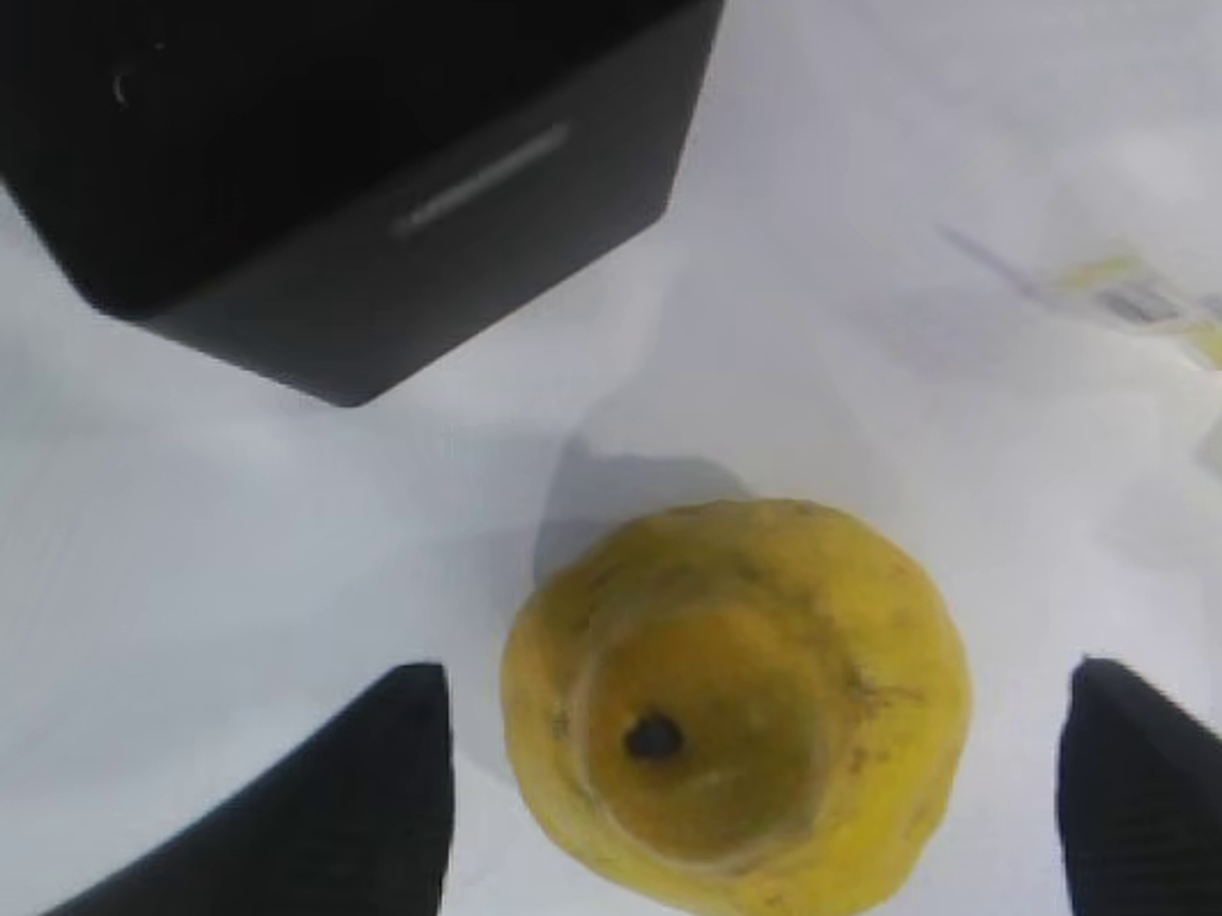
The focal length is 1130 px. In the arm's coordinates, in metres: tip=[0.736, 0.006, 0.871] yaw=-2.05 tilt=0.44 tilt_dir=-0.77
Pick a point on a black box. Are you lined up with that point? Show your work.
Black box: pixel (447, 159)
Spot straight below the gripper: (745, 720)
Gap right in the picture ≈ -0.034 m
Gap up in the picture ≈ 0.060 m
Picture right, in the arm's axes = (cos(yaw), sin(yaw)) = (cos(-2.05), sin(-2.05)) = (-0.461, -0.887)
Picture up, in the arm's axes = (-sin(yaw), cos(yaw)) = (0.887, -0.461)
Move = gap right × picture right + gap up × picture up = -0.034 × (-0.461, -0.887) + 0.060 × (0.887, -0.461) = (0.069, 0.002) m
Goal = tip + move = (0.736, 0.006) + (0.069, 0.002) = (0.805, 0.008) m
Length of the move = √(0.069² + 0.002²) = 0.069 m
Lined up (within 0.02 m)? 0.069 ≥ 0.02, so no
